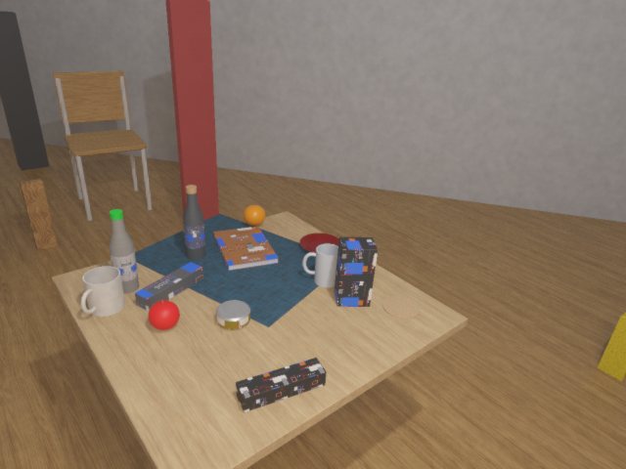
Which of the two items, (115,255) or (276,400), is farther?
(115,255)

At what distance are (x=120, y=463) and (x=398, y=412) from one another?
38.15 inches

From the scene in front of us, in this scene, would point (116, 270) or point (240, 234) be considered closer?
point (116, 270)

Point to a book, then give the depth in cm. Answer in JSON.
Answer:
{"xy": [245, 248], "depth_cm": 145.1}

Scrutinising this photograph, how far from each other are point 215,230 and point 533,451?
135.0 cm

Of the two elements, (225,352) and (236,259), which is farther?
(236,259)

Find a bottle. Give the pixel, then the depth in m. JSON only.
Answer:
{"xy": [194, 226], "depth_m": 1.351}

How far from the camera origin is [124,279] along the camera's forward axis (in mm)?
1212

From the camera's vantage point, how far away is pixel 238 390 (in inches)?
36.10

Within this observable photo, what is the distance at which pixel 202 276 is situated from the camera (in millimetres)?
1310

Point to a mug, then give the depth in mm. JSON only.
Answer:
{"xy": [103, 294], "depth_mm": 1115}

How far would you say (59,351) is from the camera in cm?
188.5

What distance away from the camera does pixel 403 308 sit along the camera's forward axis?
1.239 m

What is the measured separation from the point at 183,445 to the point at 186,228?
0.677 meters

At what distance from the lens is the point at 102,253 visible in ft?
8.486

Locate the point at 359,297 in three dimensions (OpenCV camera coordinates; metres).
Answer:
(0.125, 0.170, 1.226)

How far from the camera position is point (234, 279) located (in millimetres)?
1320

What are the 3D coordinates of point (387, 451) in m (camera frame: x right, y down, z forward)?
(0.255, 0.742, 1.551)

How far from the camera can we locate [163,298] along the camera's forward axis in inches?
47.22

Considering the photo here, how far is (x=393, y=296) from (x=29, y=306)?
1.777 metres
